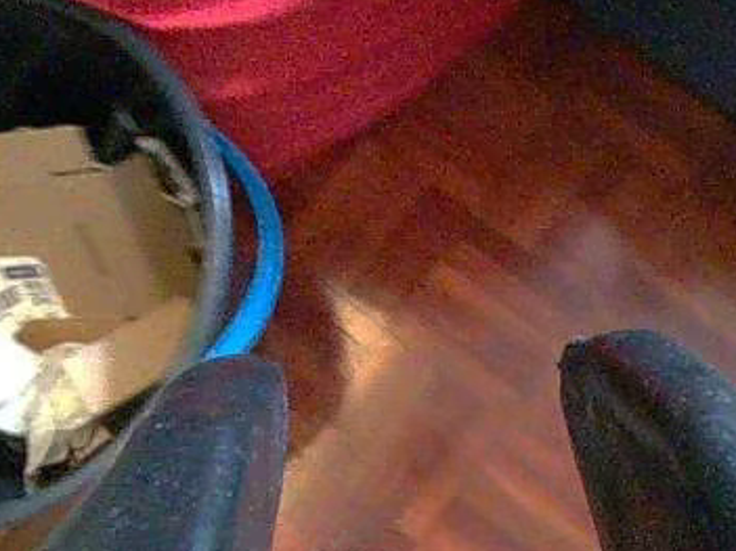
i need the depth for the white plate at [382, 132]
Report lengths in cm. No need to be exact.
This image doesn't seem to have a white plate in it.
what depth is the dark round bin at [219, 225] at
Report lengths in cm. No need to be exact.
41 cm.
Depth to the point at [242, 28], please. Report lengths in cm. No need to be exact.
48 cm.
